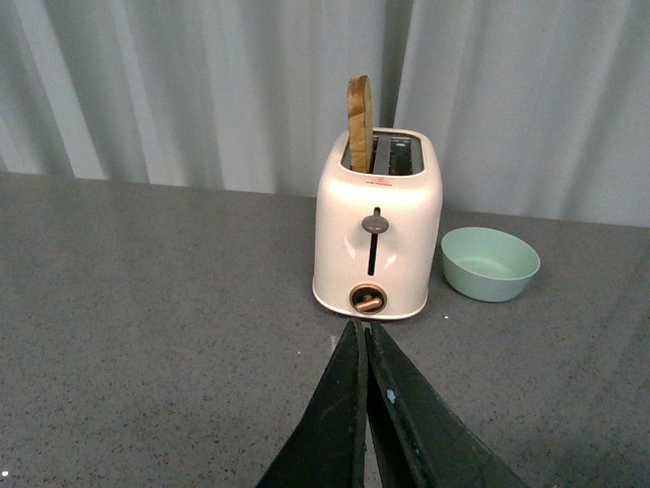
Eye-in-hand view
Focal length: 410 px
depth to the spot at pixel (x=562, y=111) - 60.0 cm
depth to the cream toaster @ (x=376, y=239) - 37.4 cm
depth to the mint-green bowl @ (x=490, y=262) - 55.8 cm
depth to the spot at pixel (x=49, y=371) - 38.9 cm
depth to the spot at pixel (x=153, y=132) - 69.8 cm
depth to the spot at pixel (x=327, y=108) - 63.8 cm
